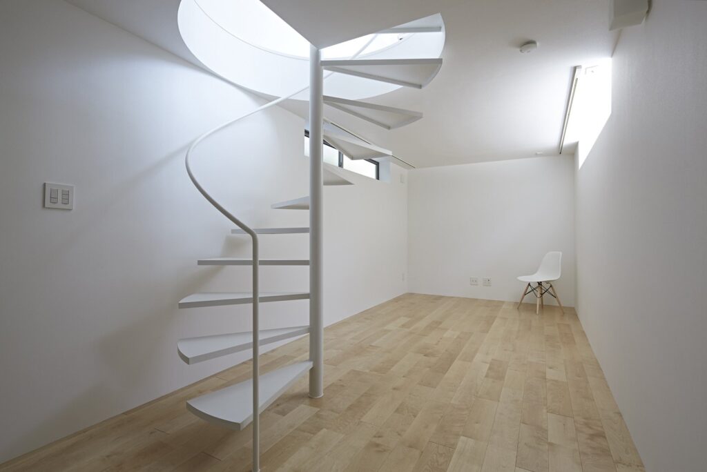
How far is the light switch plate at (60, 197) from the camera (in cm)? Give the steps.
Edges: (43, 195), (74, 195)
True span ≈ 17.4 cm
Apparent span = 74 − 43 = 31 px
Focal length ≈ 340 px
Depth = focal length × true span ÷ apparent span = 340 × 17.4 ÷ 31 = 190.8 cm
